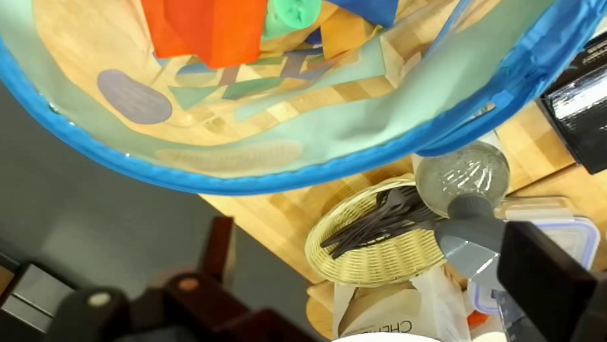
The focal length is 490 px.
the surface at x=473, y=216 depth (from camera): 332 millimeters.
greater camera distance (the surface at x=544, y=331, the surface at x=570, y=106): The surface at x=570, y=106.
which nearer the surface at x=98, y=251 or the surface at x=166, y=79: The surface at x=166, y=79.
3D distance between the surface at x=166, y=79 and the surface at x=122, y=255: 2357 millimeters.
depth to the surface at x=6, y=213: 2381 millimeters.
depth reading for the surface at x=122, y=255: 2524 millimeters.
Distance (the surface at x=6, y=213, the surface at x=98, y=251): 478 millimeters.
